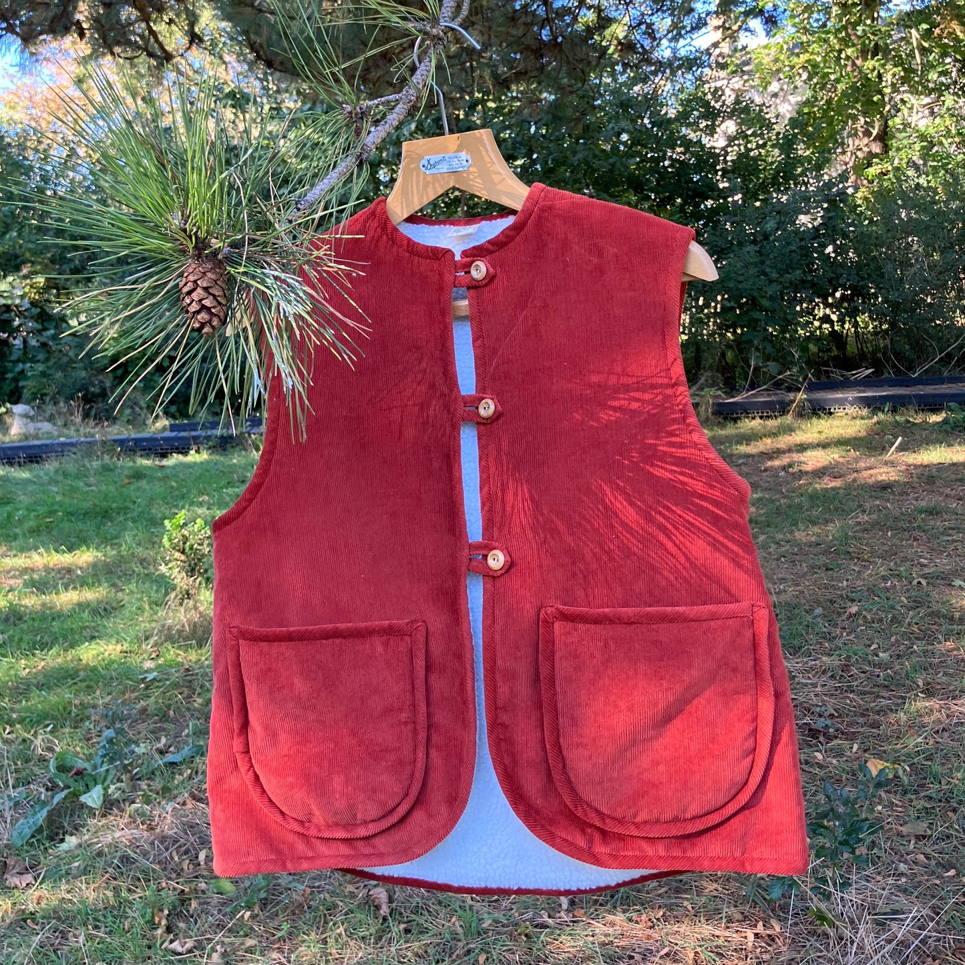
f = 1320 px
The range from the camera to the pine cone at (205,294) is 38 inches.
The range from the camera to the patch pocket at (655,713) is 43 inches.
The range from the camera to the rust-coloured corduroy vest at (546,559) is 44 inches.
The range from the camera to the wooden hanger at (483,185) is 47 inches.
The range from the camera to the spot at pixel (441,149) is 47 inches.
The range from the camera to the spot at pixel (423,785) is 43 inches.
